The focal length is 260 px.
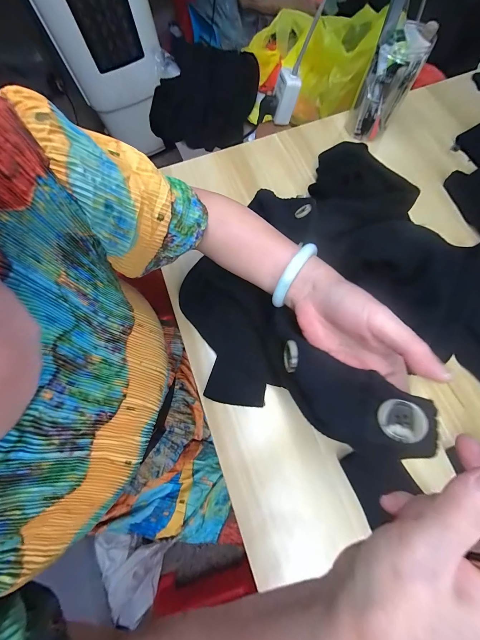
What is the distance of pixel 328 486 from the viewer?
38.2 cm

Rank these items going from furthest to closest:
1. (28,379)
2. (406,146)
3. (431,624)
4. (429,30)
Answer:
(406,146)
(429,30)
(28,379)
(431,624)

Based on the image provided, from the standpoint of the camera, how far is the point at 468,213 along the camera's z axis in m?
0.44

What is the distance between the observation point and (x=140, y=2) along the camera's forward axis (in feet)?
2.47

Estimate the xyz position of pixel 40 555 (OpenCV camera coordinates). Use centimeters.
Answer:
(-14.1, 16.4, 20.2)

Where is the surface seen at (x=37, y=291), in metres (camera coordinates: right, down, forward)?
(-0.136, -0.020, 0.173)

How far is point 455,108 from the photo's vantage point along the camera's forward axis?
50.5 cm

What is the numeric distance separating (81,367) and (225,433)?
24.8cm

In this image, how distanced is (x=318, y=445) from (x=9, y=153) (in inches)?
17.52

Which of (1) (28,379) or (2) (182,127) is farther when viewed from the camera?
(2) (182,127)

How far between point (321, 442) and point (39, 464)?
1.086 feet

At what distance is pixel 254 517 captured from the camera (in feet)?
1.21

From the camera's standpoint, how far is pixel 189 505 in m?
0.45

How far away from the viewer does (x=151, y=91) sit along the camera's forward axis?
36.55 inches

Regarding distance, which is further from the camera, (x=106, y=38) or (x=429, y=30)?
(x=106, y=38)

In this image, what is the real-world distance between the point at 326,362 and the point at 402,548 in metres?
0.11

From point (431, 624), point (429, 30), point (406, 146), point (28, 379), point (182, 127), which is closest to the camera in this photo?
point (431, 624)

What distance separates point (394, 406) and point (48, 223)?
0.857ft

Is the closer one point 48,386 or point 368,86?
point 48,386

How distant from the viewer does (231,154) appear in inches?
20.10

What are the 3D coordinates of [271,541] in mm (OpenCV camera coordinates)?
(39, 271, 359)

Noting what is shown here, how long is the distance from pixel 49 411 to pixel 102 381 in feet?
0.13

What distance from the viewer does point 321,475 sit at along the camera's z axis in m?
0.39
